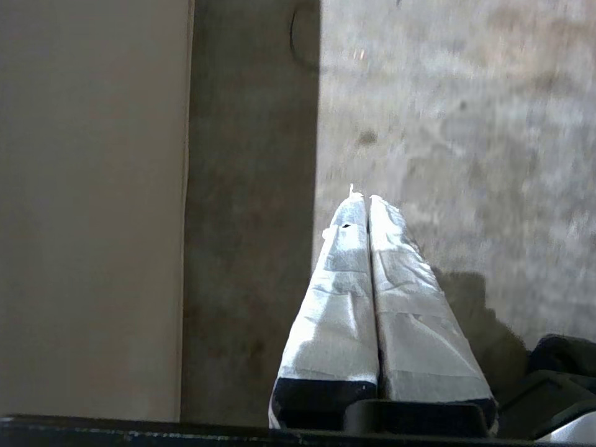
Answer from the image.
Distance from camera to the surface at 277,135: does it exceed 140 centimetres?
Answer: No
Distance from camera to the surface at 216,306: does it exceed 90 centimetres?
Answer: No
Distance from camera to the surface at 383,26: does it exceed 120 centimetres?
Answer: No
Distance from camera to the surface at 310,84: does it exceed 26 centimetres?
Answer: Yes
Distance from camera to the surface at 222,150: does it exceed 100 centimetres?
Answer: No
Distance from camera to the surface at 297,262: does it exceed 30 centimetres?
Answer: Yes
